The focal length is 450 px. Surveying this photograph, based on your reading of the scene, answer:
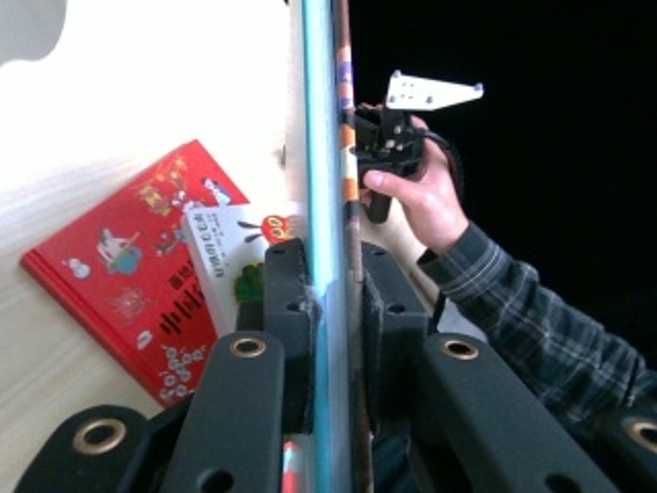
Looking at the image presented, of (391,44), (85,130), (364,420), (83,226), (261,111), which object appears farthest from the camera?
(391,44)

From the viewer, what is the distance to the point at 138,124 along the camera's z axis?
13.54 inches

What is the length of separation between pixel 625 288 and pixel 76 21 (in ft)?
4.492

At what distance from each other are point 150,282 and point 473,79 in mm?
1120

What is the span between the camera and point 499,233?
4.355 ft

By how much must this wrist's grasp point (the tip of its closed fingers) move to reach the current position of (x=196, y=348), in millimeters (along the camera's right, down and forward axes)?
(-89, 62, 184)

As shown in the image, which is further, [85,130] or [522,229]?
[522,229]

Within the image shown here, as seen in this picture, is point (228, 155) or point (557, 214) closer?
point (228, 155)

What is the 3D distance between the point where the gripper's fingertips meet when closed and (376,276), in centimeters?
2.7

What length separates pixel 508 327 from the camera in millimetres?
480

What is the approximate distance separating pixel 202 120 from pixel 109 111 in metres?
0.088

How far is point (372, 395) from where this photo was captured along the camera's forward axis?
0.267 ft

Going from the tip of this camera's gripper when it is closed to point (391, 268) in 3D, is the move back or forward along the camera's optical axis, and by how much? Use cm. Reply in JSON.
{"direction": "back", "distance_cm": 2.1}

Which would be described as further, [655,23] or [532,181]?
[532,181]

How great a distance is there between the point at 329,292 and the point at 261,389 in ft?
0.100

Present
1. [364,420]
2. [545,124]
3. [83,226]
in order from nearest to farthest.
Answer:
[364,420], [83,226], [545,124]

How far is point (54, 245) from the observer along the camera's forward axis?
0.253m

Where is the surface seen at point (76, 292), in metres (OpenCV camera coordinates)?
(-0.151, 0.028, 0.254)

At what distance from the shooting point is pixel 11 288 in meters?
0.237

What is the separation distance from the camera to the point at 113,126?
12.85 inches

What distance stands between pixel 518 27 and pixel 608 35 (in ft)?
0.605

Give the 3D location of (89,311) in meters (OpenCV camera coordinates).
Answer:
(-0.144, 0.039, 0.256)

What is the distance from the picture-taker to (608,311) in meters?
1.286

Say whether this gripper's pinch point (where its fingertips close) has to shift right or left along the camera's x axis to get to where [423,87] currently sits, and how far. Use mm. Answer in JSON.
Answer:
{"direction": "right", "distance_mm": 87}

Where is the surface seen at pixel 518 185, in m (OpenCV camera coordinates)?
(0.506, -0.163, 1.249)

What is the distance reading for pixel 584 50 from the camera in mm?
1057

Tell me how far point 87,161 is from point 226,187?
112mm
